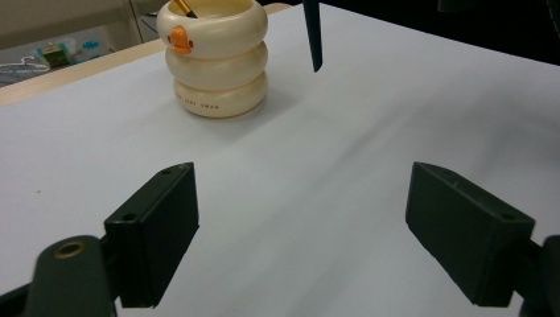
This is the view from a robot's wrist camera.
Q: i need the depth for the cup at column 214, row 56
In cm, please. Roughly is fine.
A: That's 25 cm.
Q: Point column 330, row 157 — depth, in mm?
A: Estimated at 264 mm.
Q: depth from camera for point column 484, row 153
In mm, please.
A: Point column 484, row 153 sits about 270 mm away.
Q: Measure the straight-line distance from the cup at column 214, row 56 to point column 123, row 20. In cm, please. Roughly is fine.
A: Around 154 cm, point to point.
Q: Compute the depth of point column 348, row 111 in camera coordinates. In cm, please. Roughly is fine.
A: 32 cm, roughly.
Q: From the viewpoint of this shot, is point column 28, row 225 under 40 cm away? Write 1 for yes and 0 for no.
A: 1
